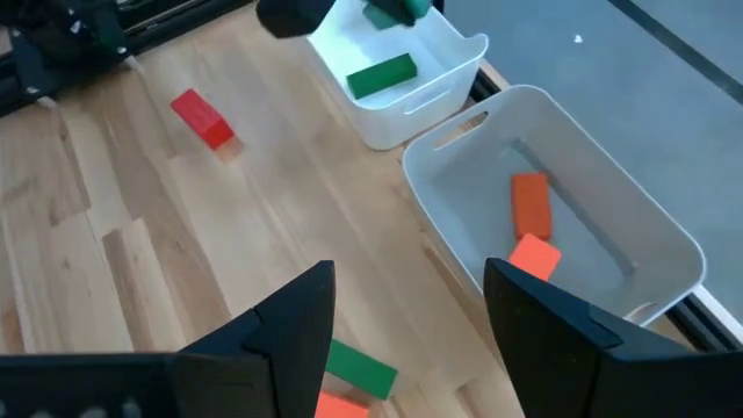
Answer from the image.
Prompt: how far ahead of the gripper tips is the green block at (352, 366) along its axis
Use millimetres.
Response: The green block at (352, 366): 143 millimetres.

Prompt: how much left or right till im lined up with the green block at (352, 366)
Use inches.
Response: Around 1.2 inches left.

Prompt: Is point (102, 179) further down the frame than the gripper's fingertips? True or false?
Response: False.

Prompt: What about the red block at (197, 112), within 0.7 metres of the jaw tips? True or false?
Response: true

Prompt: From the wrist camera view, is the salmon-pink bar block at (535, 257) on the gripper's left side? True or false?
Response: false

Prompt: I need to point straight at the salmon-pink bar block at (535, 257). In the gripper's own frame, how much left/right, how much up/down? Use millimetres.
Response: It's 105 millimetres right and 73 millimetres down.

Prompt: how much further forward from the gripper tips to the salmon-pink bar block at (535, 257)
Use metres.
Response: Close to 0.150 metres.

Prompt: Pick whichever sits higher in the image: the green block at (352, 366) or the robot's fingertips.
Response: The robot's fingertips are higher in the image.

